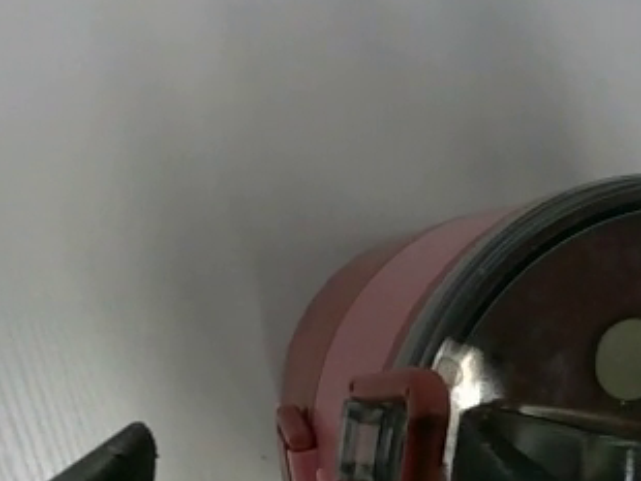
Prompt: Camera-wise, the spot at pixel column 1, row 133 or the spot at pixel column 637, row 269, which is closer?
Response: spot at pixel column 637, row 269

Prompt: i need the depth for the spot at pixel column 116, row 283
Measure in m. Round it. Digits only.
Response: 0.33

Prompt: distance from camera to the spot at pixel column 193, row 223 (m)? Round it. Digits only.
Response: 0.34

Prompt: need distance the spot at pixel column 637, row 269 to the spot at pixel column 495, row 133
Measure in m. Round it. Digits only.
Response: 0.18

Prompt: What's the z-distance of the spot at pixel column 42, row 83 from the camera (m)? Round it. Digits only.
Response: 0.34

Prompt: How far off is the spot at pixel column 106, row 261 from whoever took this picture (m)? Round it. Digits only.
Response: 0.33

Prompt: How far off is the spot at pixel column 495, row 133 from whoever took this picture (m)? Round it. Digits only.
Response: 0.37

